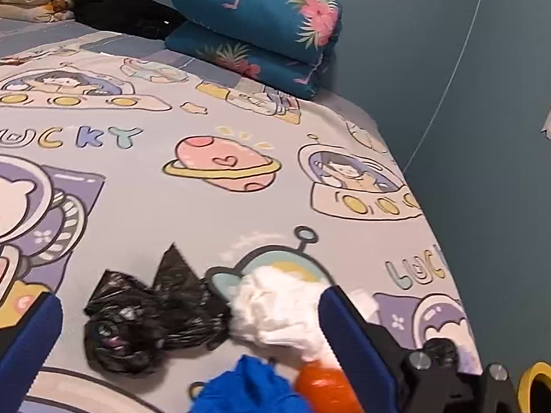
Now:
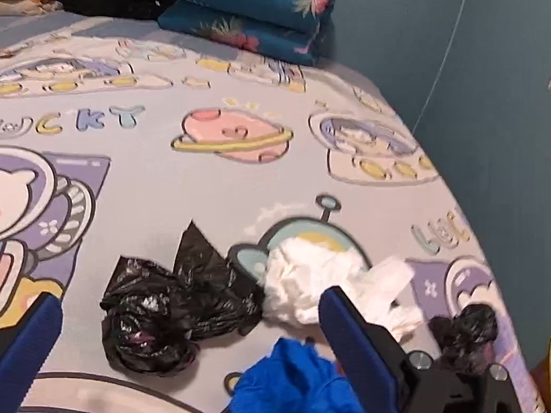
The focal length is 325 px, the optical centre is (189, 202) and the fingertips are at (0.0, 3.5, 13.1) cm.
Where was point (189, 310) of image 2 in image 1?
[161, 322]
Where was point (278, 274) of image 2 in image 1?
[247, 298]
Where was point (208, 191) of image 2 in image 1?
[192, 215]
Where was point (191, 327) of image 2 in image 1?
[162, 337]
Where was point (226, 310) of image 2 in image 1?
[195, 325]
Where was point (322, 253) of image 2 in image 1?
[292, 282]
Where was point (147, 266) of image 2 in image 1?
[128, 280]
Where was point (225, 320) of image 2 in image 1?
[193, 335]
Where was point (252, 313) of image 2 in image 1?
[220, 330]
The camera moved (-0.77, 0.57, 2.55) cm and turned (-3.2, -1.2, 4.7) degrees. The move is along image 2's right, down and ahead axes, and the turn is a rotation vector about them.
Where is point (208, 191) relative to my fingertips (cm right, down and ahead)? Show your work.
Match in image 1: (192, 215)
Lens distortion: small
Corrected for the turn = (192, 215) rotated by (3.2, 1.2, -4.7) degrees = (199, 196)
Disparity in x = 199 − 208 = -9 px, too small to triangulate
Depth ≈ 32.9 cm
Right of the camera = (x − centre x) × depth / focal length = (208 − 189) × 32.9 / 325 = 1.9 cm
Down from the camera = (y − centre y) × depth / focal length = (191 − 202) × 32.9 / 325 = -1.1 cm
From the fingertips = (right, down, depth) − fingertips = (1.9, -1.1, 32.9) − (0.0, 3.5, 13.1) = (1.9, -4.6, 19.8) cm
If I closed now, would that point be between the fingertips? no
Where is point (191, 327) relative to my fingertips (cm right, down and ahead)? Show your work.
Match in image 1: (162, 337)
Lens distortion: too large to triangulate
Depth ≈ 16.7 cm
Right of the camera ≈ 0.1 cm
Down from the camera ≈ 6.8 cm
From the fingertips = (right, down, depth) − fingertips = (0.1, 6.8, 16.7) − (0.0, 3.5, 13.1) = (0.1, 3.3, 3.6) cm
If I closed now, would that point be between the fingertips? no
